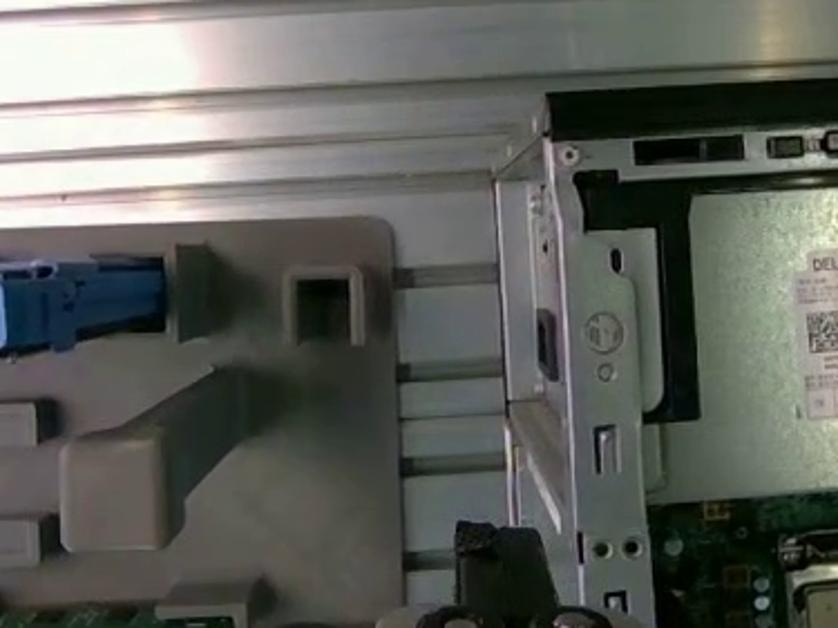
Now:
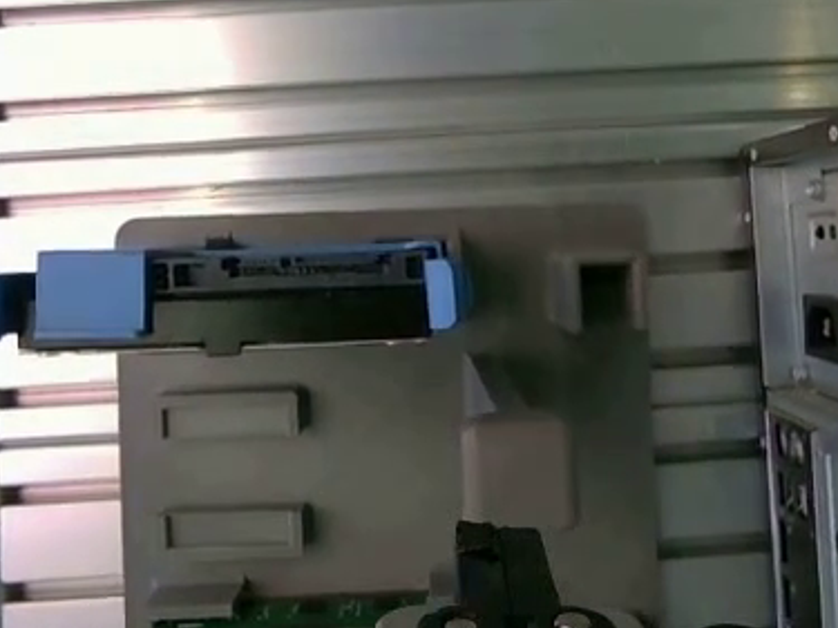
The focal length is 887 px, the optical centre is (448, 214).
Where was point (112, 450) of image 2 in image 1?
out of view
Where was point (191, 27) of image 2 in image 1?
out of view
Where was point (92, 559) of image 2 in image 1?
out of view
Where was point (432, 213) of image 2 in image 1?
[180, 227]
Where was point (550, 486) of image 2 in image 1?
[137, 503]
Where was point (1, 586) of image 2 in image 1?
out of view
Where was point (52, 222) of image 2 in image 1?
out of view
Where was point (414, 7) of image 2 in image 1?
[168, 24]
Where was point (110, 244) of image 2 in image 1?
out of view
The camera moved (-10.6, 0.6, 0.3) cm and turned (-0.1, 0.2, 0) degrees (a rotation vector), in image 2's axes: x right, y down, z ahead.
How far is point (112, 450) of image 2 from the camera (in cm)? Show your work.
Match in image 1: out of view, so can't triangulate
Estimated depth ≈ 36.1 cm
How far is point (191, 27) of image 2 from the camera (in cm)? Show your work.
Match in image 1: out of view, so can't triangulate
Estimated depth ≈ 36.9 cm
